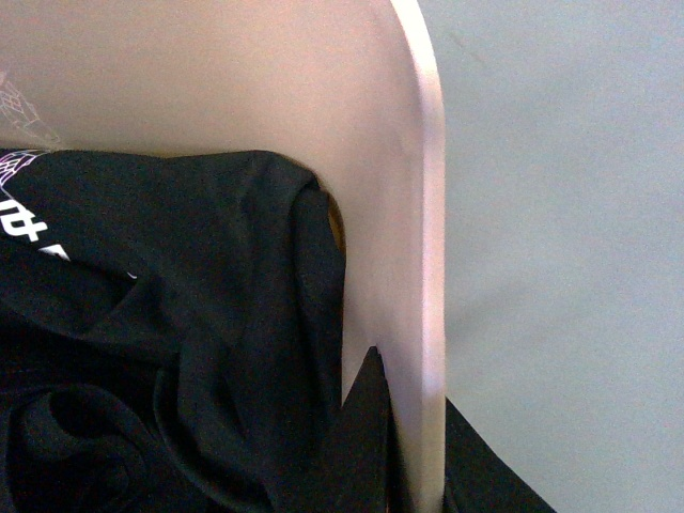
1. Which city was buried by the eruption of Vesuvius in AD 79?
Pompeii was buried by that eruption, as was nearby Herculaneum.
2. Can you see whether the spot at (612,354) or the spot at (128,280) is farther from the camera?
spot at (612,354)
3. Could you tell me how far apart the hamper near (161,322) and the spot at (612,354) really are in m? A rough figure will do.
0.31
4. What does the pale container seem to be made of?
Probably smooth plastic.
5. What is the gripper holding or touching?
The dark gripper tips at the bottom are at the rim of a pale container, one on each side, but it's unclear whether they are gripping it.
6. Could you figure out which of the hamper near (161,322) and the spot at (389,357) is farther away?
hamper near (161,322)
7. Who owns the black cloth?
Can't tell from the photo.
